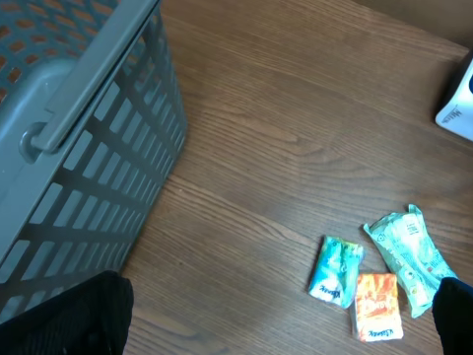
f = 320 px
Operator: How far are the gripper fingertips from the pale green printed packet @ 398,233?
Robot: Roughly 35 centimetres.
Operator: The orange pack, left or right of the fingertips, and how much?
Robot: 12 centimetres right.
Operator: In this picture, the grey slatted basket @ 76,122 is left of the gripper or right?
Robot: Left.
Operator: how far in front of the tool tip is the orange pack, along the approach
Robot: Roughly 19 centimetres.
Operator: How far should I advance the hand so its fingertips are level with the grey slatted basket?
Robot: Roughly 9 centimetres.
Operator: up/down in my cam frame to face the orange pack
Robot: Down.
